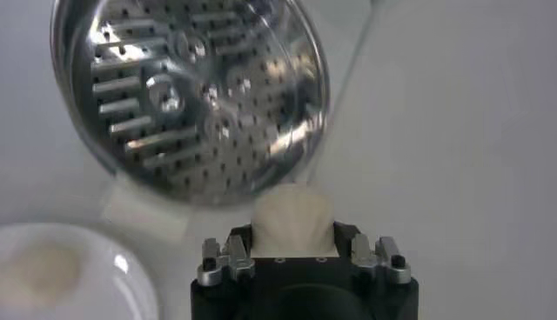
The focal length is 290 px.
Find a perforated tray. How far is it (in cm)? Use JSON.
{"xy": [187, 96], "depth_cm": 35.8}
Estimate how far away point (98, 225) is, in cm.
42.3
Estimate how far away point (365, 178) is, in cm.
50.7
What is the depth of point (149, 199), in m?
0.28
